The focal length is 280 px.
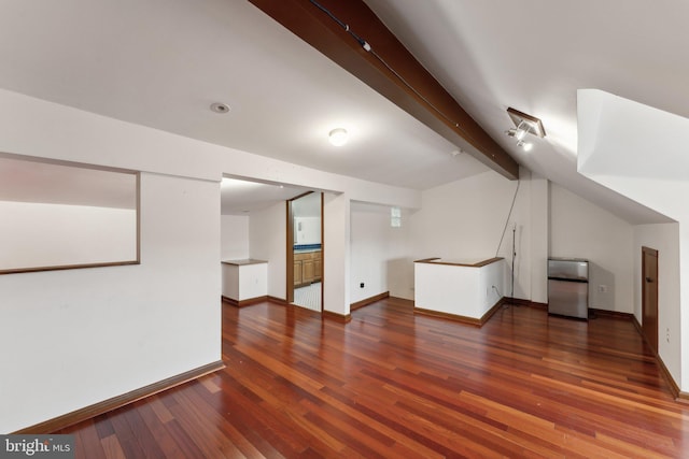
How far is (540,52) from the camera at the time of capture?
1199 millimetres

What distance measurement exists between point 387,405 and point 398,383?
0.37 metres

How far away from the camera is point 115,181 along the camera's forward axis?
3.22 meters

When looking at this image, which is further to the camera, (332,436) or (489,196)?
(489,196)

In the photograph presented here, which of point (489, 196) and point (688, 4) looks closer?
point (688, 4)

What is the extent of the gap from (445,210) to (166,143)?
494 centimetres

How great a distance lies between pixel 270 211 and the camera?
5555 millimetres

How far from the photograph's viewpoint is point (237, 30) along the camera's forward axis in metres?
1.52

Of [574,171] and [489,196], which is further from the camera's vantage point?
[489,196]

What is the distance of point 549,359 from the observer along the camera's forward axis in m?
2.99

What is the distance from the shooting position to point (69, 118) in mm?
1967

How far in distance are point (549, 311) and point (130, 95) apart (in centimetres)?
597

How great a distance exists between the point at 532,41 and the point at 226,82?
5.93ft

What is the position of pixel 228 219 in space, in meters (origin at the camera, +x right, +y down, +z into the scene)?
(-2.42, -0.20, 5.75)

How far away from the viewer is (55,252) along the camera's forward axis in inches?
157

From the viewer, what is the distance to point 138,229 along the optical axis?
7.66 feet

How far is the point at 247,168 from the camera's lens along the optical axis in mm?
3006

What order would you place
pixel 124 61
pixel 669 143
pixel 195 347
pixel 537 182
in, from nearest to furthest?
pixel 124 61 → pixel 669 143 → pixel 195 347 → pixel 537 182

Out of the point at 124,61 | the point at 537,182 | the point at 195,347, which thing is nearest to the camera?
the point at 124,61

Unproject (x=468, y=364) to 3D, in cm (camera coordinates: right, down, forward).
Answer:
(130, 142, 288)

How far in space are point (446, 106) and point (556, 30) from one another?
4.34 ft

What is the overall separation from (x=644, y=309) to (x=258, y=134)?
524 centimetres

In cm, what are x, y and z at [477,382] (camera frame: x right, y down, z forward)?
(123, 142, 255)
